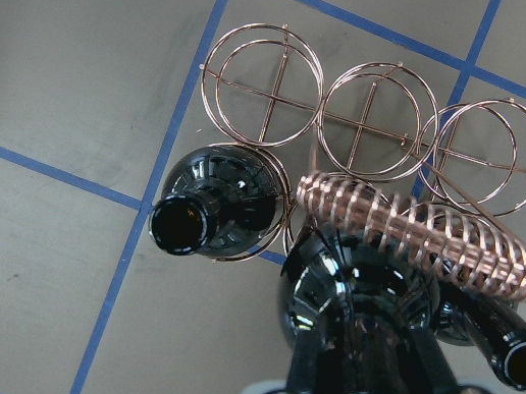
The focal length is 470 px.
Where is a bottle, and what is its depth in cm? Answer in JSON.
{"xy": [220, 205], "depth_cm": 23.0}
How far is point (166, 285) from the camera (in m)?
0.463
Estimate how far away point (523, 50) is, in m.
0.448
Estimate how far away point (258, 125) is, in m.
0.449
